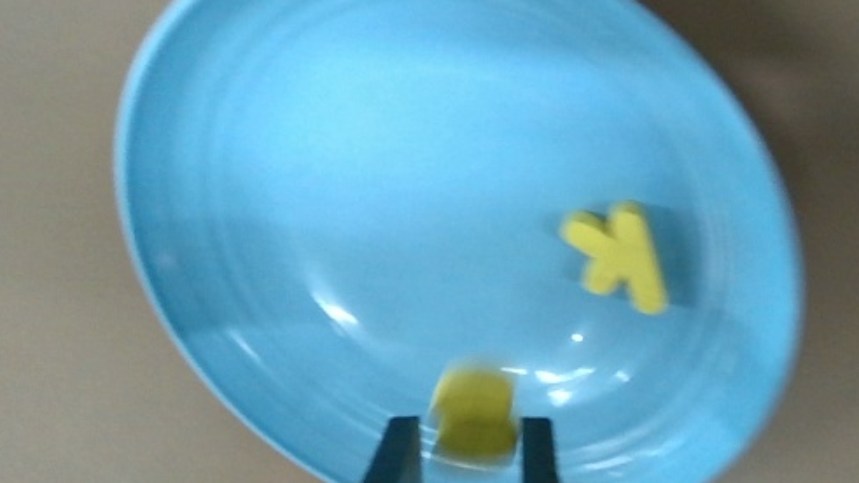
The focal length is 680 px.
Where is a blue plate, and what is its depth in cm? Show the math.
Location: (294, 121)
Opposite edges: (122, 94), (794, 356)
Size in the image = sqrt((794 - 122)**2 + (356 - 94)**2) = 721 px
True size ~ 19.1 cm
Distance = focal length * true size / size in the image = 680 * 19.1 / 721 = 18.0 cm
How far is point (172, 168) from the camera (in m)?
0.203
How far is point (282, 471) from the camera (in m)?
0.285
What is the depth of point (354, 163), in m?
0.200
